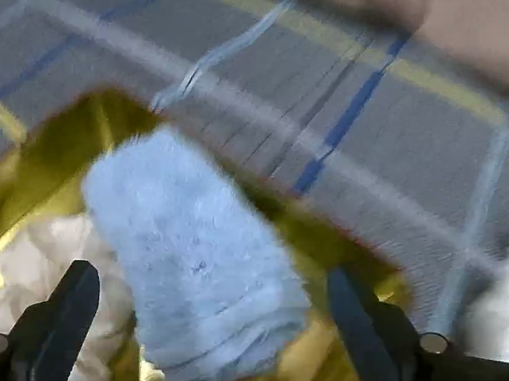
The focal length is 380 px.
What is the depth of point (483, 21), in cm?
22.2
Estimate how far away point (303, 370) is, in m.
0.148
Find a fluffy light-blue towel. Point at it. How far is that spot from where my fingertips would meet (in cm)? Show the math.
Where the fingertips would meet: at (216, 272), depth ≈ 12.9 cm
Fluffy light-blue towel: at (219, 294), depth ≈ 14.0 cm
Ahead = object depth - fingertip depth = 14.0 - 12.9 = 1.1 cm
Right of the fingertips ≈ 0.1 cm
Down from the fingertips ≈ 1.2 cm
Straight-line distance = sqrt(ahead^2 + right^2 + down^2) = sqrt(1.1^2 + 0.1^2 + 1.2^2) = 1.6 cm
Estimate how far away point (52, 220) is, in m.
0.169
